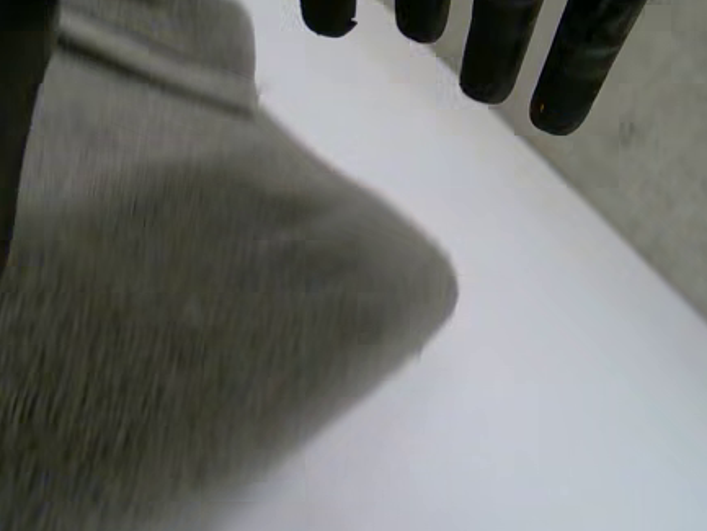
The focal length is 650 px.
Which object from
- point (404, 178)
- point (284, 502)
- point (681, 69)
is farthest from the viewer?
point (681, 69)

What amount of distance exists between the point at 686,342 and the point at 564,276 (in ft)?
0.494

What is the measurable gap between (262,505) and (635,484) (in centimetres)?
22.4

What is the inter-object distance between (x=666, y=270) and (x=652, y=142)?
126 mm

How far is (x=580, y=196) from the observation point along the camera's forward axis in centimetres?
66.9

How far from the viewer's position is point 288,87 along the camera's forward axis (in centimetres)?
47.7

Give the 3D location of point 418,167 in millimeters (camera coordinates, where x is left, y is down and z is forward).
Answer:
(-50, -76, 506)

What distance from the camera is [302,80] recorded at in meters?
0.494

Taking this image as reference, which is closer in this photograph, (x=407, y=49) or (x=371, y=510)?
(x=371, y=510)

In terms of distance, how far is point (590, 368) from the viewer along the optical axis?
1.280 ft

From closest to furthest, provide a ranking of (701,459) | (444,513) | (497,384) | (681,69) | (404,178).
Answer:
(444,513), (497,384), (701,459), (404,178), (681,69)

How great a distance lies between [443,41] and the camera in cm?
69.0

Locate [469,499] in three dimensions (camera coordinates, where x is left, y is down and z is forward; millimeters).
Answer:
(-43, 87, 243)

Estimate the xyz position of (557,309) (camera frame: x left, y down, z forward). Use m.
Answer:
(-0.130, 0.028, 0.424)

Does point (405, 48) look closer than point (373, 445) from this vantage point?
No

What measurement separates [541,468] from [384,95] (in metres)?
0.360

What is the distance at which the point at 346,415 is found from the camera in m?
0.232

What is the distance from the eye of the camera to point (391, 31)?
2.168 ft

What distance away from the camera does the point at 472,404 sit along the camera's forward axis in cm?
28.5

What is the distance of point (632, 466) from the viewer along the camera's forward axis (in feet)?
1.118

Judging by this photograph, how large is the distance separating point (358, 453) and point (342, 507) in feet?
0.076

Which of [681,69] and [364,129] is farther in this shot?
[681,69]

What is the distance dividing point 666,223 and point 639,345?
0.727 ft
